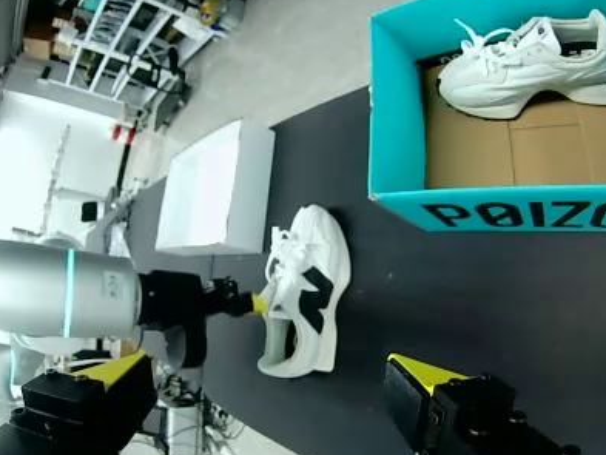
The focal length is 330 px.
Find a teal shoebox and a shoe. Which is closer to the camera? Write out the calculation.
Teal shoebox: at (417, 31), depth: about 37.2 cm
Shoe: at (307, 270), depth: about 50.9 cm
Depths: 37.2 < 50.9
Answer: teal shoebox
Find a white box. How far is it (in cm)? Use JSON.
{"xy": [215, 204], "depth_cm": 88.1}
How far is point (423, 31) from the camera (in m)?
0.369
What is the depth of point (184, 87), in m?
3.451
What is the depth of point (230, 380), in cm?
72.2
